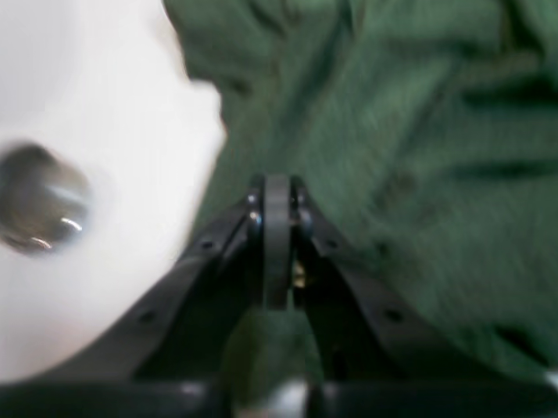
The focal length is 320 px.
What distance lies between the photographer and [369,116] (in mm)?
181

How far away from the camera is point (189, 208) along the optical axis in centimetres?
18.9

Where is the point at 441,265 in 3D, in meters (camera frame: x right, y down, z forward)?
(0.076, 0.027, 0.148)

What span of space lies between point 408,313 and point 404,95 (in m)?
0.148

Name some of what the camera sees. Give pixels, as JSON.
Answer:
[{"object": "small metal ring", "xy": [32, 197]}]

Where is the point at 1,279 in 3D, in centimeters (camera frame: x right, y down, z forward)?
(-18.6, 4.7, 20.6)

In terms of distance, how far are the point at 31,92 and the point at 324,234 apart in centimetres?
28.2

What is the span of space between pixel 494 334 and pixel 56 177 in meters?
0.250

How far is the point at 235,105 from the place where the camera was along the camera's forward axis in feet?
0.657

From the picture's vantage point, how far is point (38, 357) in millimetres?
185

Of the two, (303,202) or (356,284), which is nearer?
(356,284)

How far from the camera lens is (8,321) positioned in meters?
0.196

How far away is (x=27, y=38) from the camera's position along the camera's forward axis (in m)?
0.265

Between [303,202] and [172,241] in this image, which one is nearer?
[303,202]

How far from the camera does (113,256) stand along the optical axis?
0.630ft

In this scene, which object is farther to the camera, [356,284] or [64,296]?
[64,296]

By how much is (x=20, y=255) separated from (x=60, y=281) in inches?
1.58

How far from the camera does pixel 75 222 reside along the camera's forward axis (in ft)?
0.668
